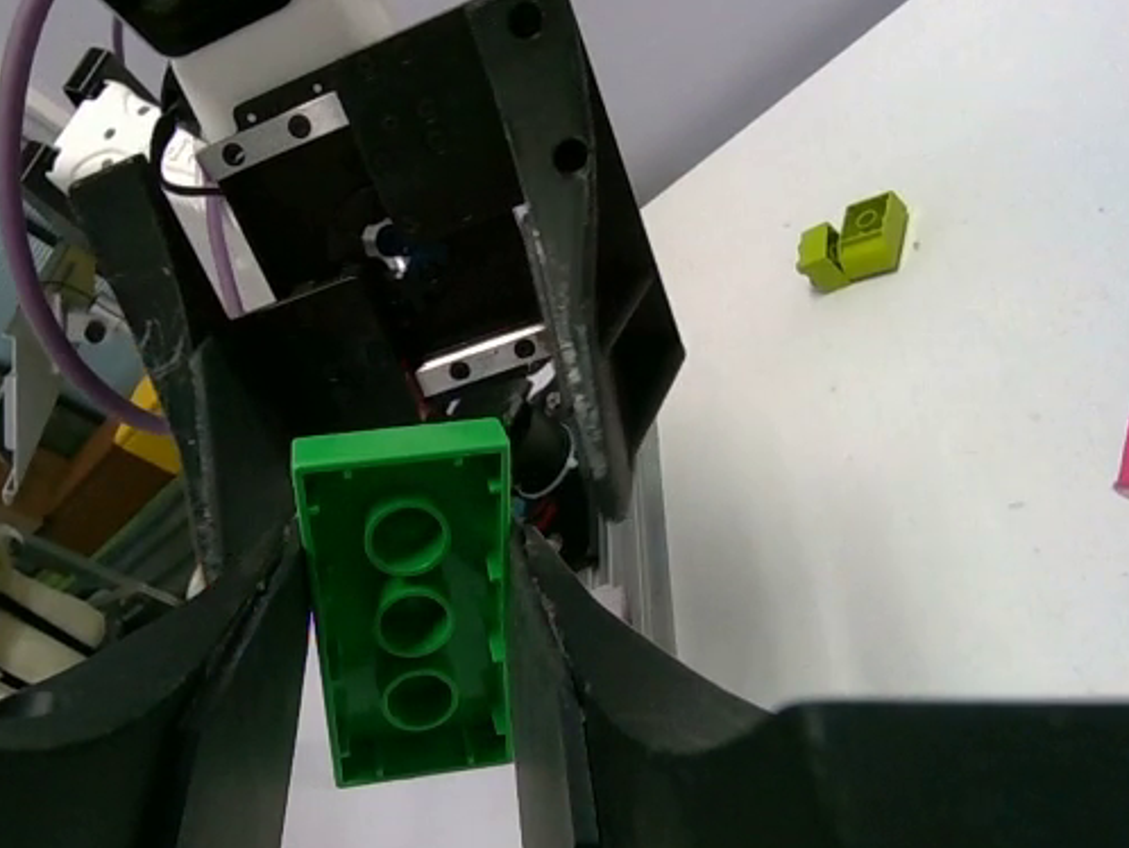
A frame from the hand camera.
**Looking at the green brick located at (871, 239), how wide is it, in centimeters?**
3.9 cm

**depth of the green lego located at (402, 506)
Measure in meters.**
0.130 m

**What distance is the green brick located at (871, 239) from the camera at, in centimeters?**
55.1 cm

